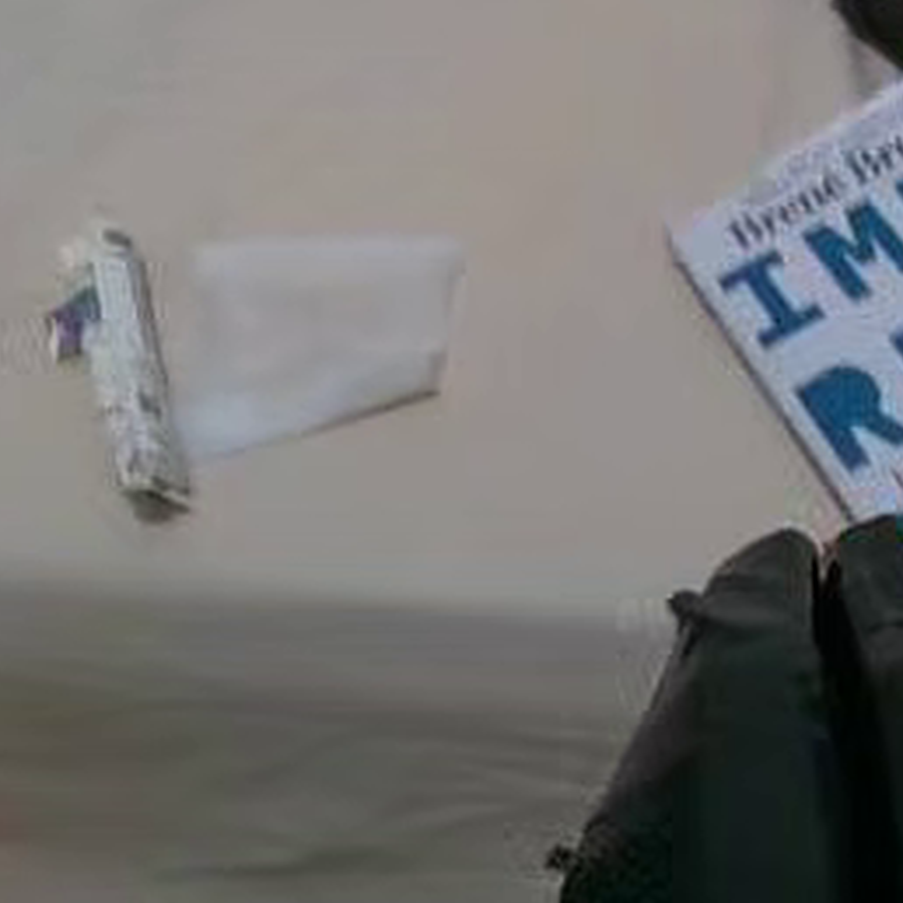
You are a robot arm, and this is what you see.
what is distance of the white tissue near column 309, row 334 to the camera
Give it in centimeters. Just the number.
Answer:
50.6
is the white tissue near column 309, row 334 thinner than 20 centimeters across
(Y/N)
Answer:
Y
